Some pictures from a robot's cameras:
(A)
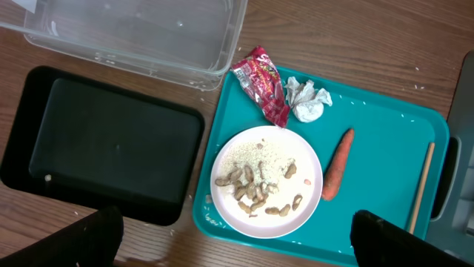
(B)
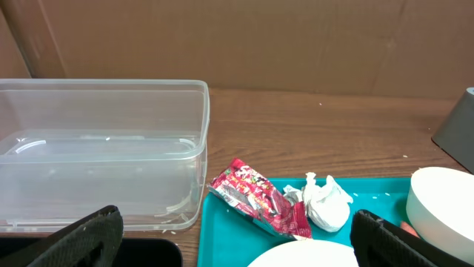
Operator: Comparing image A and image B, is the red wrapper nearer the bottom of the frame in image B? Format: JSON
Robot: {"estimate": "yes"}
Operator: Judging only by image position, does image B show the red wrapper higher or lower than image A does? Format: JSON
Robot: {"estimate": "lower"}
